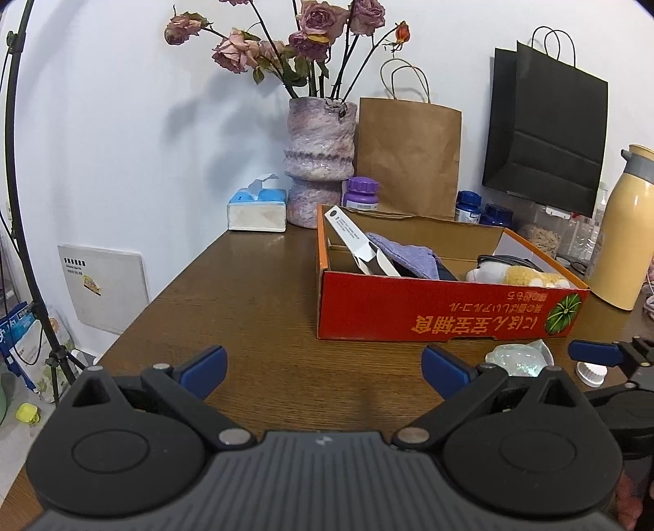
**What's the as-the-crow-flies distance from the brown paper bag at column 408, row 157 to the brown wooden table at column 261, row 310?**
39.6 centimeters

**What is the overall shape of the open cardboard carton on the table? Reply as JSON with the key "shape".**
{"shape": "rectangular"}

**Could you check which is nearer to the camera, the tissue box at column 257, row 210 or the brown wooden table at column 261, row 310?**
the brown wooden table

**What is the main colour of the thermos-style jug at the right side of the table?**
Pale yellow

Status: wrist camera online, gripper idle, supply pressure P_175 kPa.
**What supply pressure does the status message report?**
P_175 kPa

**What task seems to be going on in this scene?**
The gripper seems to be sorting or tidying items around an open box on a table.

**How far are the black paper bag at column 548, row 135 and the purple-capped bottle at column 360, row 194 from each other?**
40.5 centimeters

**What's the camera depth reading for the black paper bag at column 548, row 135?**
43.0 centimeters

